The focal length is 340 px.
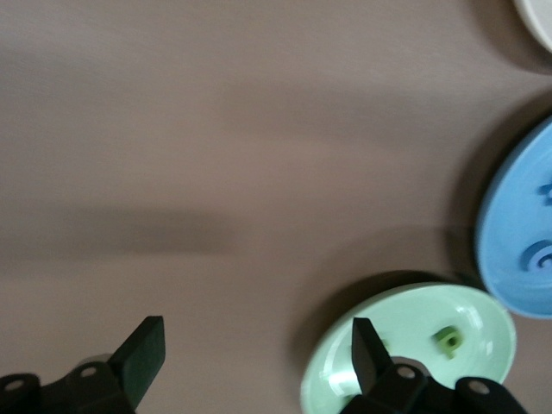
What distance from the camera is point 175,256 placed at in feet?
0.81

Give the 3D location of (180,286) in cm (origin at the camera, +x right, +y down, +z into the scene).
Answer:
(-7.6, 5.9, 25.9)

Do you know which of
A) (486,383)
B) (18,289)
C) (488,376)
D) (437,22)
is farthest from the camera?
(488,376)

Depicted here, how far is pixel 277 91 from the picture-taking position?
215 mm

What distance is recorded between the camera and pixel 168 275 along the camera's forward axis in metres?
0.25

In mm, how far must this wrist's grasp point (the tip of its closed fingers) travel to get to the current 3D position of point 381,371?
69

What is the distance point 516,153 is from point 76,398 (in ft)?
0.93

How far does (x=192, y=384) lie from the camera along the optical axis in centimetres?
29.8

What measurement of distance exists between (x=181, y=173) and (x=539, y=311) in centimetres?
32.2

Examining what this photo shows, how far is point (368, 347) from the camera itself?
4.83 inches

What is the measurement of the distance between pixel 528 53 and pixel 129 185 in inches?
11.32

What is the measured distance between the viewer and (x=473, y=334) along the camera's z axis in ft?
1.03

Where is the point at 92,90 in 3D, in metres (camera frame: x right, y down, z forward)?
(-0.111, -0.072, 0.199)

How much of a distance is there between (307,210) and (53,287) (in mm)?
195

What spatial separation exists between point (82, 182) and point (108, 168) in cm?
2.0

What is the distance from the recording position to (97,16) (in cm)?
18.5

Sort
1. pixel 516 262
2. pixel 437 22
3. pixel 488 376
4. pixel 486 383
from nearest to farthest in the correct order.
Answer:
pixel 486 383 → pixel 437 22 → pixel 516 262 → pixel 488 376

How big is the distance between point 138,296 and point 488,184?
0.947ft

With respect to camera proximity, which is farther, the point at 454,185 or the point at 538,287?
the point at 538,287

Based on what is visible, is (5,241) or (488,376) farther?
(488,376)

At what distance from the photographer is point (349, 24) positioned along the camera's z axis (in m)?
0.21

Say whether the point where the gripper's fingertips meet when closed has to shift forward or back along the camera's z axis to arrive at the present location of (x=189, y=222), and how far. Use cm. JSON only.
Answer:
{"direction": "forward", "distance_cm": 7.5}

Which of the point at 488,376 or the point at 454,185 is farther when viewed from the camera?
the point at 488,376

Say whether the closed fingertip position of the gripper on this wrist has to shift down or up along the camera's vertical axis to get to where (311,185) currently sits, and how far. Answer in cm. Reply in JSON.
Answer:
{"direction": "up", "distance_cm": 8.0}

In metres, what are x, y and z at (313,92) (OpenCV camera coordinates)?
(0.023, -0.077, 0.218)

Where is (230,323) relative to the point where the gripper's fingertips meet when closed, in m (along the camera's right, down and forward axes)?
(-0.030, 0.032, 0.114)

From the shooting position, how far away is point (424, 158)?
9.75 inches
